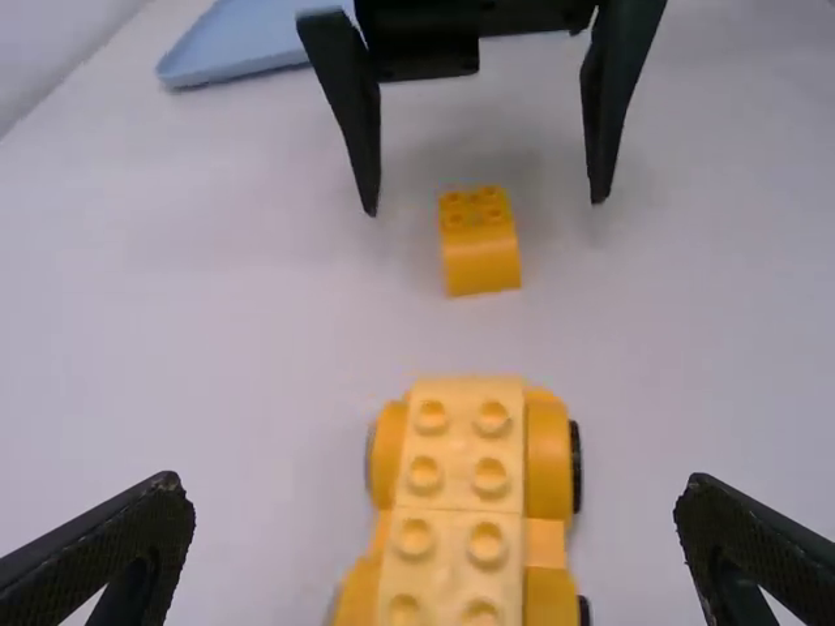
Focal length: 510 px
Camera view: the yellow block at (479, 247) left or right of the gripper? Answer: right
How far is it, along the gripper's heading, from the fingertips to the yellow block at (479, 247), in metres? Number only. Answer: 0.133
